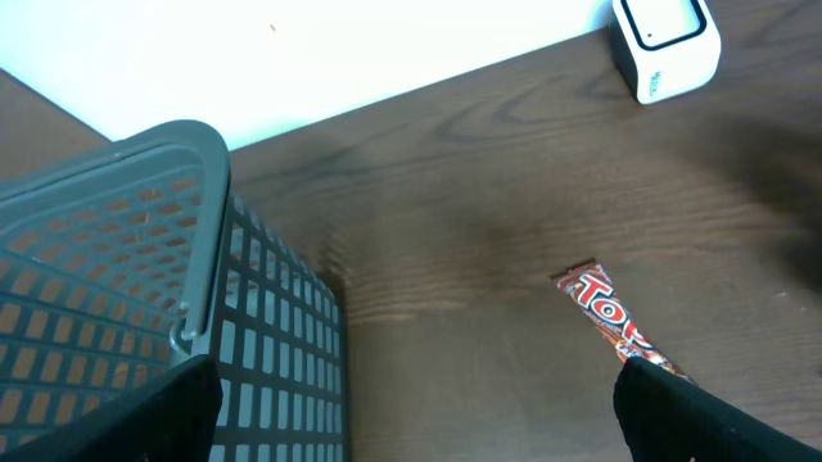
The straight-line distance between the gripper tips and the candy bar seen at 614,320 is 37.2 centimetres.
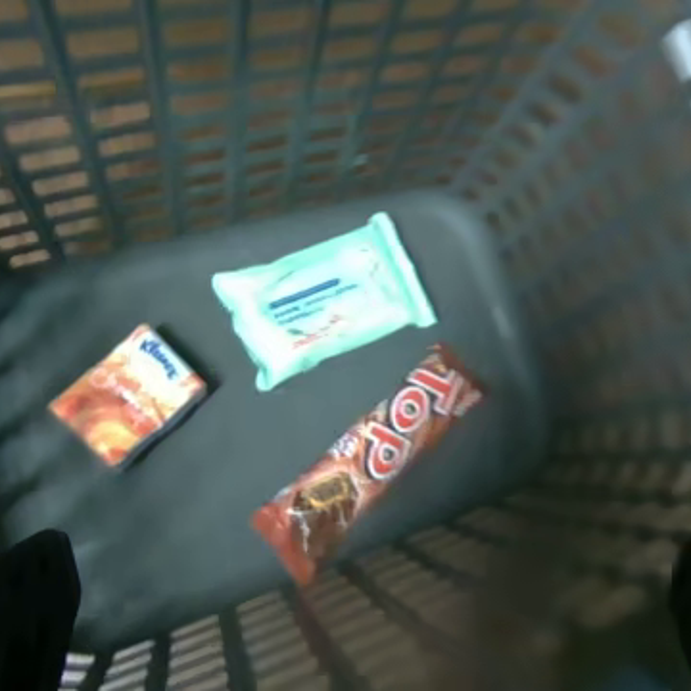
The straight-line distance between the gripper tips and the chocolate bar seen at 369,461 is 30.3 centimetres.
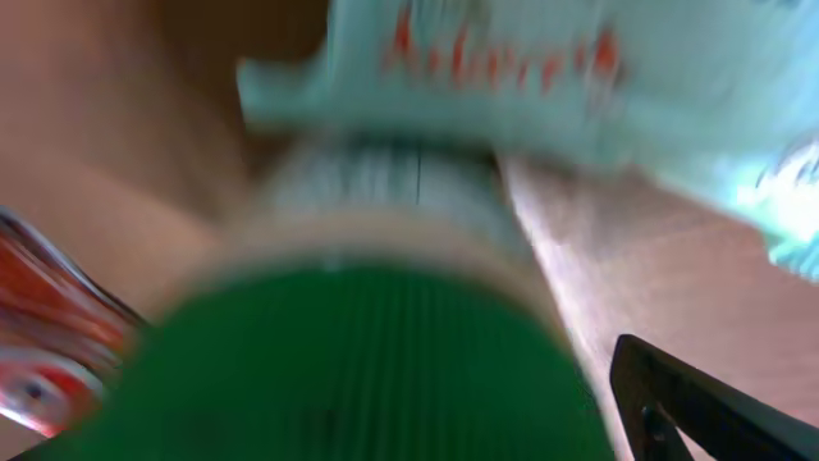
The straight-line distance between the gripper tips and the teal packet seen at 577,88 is 7.0 centimetres.
